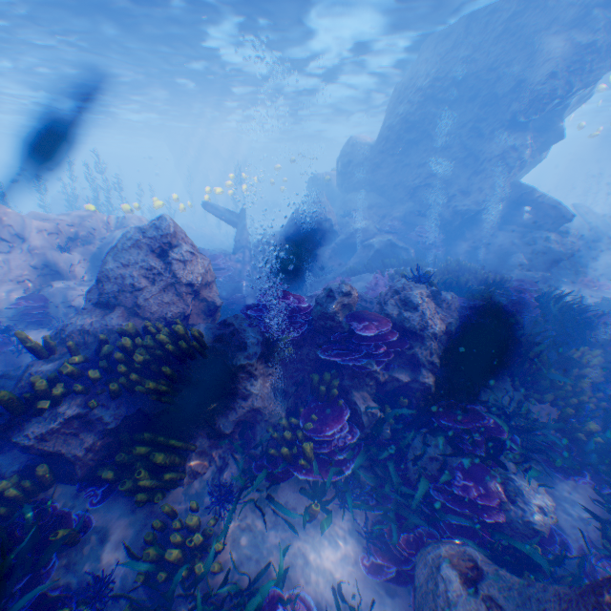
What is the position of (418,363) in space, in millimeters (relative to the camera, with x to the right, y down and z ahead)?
(2463, 1258, 6652)

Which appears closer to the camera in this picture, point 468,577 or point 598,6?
point 468,577

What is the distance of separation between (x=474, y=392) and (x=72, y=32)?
2409 centimetres

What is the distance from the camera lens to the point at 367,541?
5.04 m

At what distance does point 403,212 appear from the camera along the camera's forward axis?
18953 millimetres

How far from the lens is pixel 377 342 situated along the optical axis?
244 inches

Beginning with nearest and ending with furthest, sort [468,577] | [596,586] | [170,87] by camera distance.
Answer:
[596,586] < [468,577] < [170,87]

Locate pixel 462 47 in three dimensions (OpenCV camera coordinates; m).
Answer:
(7.47, -12.28, 14.53)

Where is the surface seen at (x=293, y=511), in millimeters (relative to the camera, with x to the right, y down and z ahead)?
(-185, 3194, 4742)

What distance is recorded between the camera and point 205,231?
3406 centimetres

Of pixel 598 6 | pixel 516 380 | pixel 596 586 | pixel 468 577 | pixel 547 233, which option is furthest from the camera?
pixel 547 233

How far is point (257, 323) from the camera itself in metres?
6.05

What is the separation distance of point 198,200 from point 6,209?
43568 mm

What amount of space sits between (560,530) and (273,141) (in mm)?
61761

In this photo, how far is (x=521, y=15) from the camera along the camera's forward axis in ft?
42.1

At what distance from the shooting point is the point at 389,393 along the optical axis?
6496 mm

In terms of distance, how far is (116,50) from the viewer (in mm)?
17688

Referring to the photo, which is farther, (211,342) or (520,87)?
(520,87)

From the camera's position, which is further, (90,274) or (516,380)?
(90,274)

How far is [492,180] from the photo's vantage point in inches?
604

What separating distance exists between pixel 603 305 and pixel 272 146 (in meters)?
62.3

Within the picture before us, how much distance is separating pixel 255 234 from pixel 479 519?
37.2 meters

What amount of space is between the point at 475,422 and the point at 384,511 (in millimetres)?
2316
